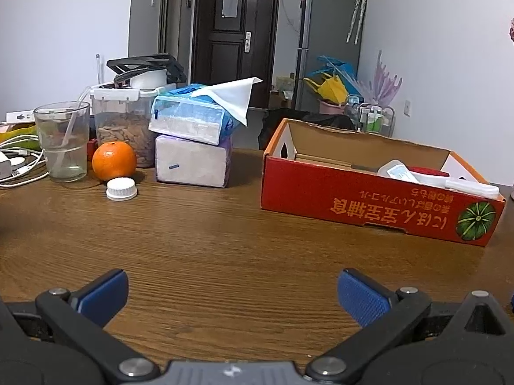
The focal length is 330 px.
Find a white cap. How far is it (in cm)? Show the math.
Position in the image: (122, 188)
Endpoints: (106, 189), (137, 189)
Size in pixels = 137 - 106 = 31 px
Real size ~ 4.0 cm
Distance from the camera = focal length * real size / size in pixels = 330 * 4.0 / 31 = 42.6 cm
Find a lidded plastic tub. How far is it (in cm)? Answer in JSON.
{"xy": [123, 126], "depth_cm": 48.3}
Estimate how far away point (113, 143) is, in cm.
44.6
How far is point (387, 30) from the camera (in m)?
2.046
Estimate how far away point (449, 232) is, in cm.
35.7
